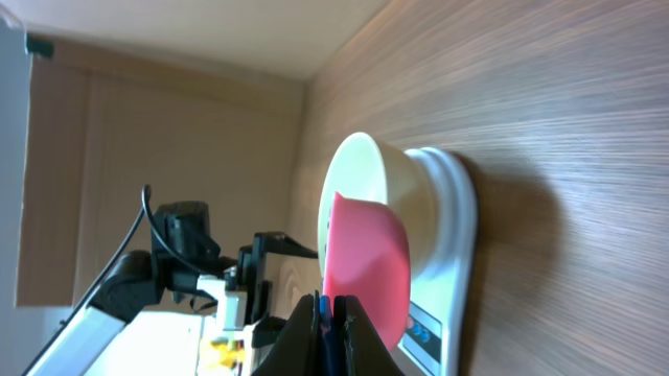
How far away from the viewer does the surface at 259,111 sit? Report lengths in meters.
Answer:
1.040 m
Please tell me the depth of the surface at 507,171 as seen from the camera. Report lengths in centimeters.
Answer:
28.0 cm
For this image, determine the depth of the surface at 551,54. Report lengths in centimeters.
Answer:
25.3 cm
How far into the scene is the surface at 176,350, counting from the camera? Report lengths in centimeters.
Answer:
228.9 cm
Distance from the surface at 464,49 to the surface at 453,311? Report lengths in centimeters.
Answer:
26.1 cm
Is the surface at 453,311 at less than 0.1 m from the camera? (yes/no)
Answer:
No
